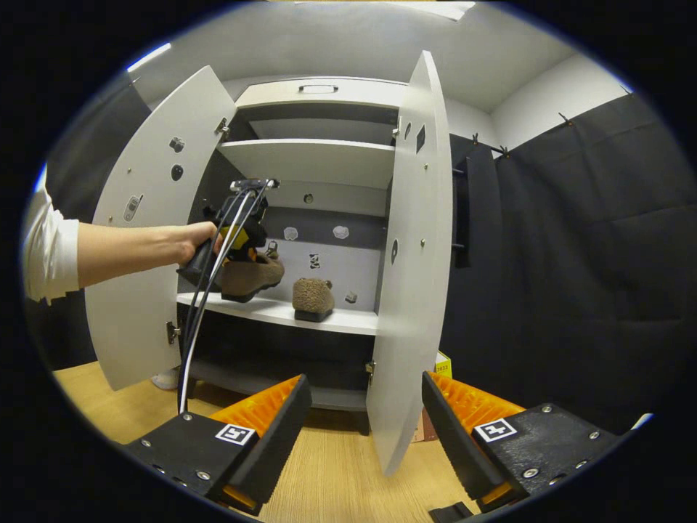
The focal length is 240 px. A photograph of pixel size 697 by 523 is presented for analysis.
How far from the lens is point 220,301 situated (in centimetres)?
50.4

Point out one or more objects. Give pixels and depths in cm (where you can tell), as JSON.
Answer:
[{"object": "sleeve", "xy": [51, 243]}, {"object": "cabinet", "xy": [314, 160], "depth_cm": 59.8}, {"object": "floor", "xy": [340, 465]}]

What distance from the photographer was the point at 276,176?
2.363 feet

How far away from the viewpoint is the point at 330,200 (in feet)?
2.525

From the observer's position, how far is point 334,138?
0.708 m

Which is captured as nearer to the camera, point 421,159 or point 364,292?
point 421,159

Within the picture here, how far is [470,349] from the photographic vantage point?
0.870 metres

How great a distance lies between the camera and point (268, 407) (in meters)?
0.099

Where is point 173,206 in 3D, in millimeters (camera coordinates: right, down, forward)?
(-394, -141, 396)

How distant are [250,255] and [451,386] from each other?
0.406 m

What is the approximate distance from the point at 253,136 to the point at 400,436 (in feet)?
3.136

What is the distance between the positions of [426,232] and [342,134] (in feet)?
2.156

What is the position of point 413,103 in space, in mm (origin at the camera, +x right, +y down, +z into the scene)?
(115, -338, 327)

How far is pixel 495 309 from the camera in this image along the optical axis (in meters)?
0.897

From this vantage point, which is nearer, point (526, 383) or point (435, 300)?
point (435, 300)

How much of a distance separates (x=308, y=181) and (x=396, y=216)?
483 millimetres

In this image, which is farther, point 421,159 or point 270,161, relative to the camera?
point 270,161

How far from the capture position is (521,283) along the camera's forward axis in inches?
33.26
